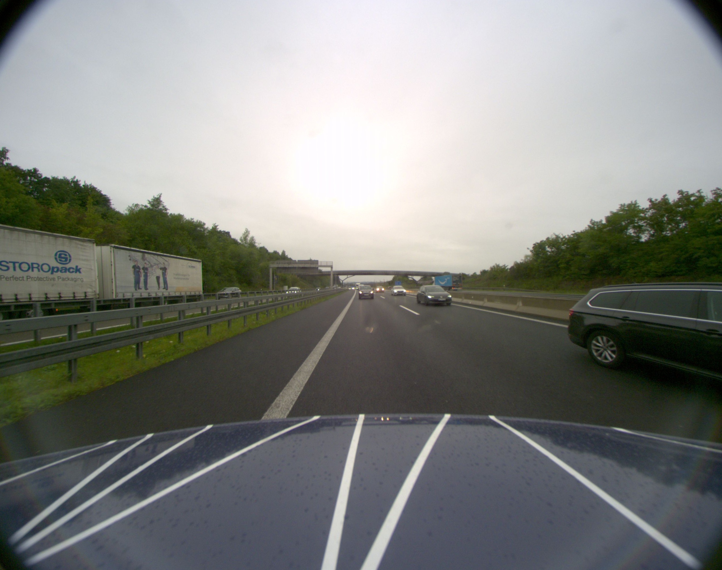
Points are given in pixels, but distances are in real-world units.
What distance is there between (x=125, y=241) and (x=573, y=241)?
6629cm

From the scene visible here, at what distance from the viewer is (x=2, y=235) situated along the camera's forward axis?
9903 mm

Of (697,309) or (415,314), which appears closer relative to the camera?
(697,309)

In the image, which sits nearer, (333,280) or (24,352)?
(24,352)

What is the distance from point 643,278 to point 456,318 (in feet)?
105

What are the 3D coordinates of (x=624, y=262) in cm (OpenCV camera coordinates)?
(3196, -311, 3097)

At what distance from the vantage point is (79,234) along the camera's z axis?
2909cm

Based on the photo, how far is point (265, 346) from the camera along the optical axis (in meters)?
7.47

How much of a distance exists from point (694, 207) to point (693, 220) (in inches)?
73.7

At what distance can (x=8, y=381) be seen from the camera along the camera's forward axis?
11.1 ft

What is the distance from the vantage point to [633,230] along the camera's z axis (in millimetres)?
31863

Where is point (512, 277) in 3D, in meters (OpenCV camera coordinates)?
(32.60, -2.20, 55.17)

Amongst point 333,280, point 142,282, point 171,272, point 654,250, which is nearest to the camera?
point 142,282

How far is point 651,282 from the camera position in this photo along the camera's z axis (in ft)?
89.8

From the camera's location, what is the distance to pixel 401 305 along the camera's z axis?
19650mm

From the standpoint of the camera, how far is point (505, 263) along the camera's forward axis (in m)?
64.8

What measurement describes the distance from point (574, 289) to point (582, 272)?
321cm

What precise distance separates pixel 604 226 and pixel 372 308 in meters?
35.9

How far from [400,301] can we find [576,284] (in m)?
29.8

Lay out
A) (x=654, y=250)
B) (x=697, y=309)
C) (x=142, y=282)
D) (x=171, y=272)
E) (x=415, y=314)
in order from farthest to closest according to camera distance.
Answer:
(x=654, y=250) → (x=171, y=272) → (x=142, y=282) → (x=415, y=314) → (x=697, y=309)

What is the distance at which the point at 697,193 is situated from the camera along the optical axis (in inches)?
1067

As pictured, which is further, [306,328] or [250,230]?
[250,230]

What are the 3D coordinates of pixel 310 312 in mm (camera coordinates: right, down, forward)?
(-3245, 1575, 15878)
